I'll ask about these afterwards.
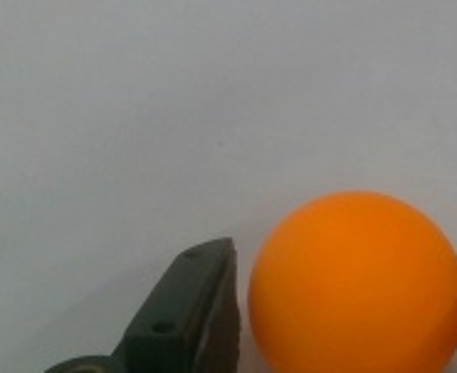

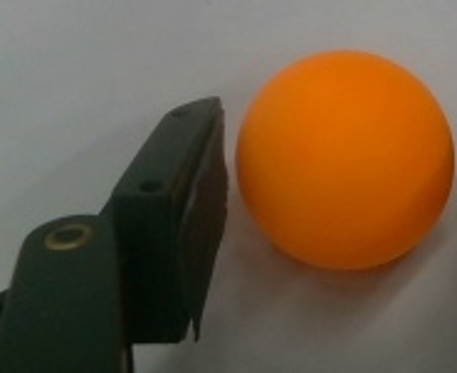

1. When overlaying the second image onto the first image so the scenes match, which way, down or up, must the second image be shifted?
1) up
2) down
2
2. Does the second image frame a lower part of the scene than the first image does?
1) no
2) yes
2
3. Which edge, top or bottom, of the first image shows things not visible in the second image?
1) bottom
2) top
2
